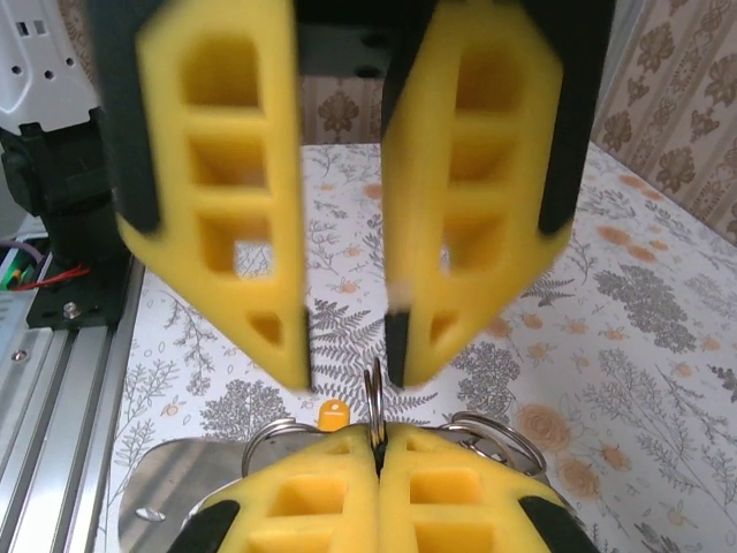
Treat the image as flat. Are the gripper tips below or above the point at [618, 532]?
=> above
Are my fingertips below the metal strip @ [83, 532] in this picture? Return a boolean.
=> false
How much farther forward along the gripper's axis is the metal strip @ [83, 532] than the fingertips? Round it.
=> 11 centimetres
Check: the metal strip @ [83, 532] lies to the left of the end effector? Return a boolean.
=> true
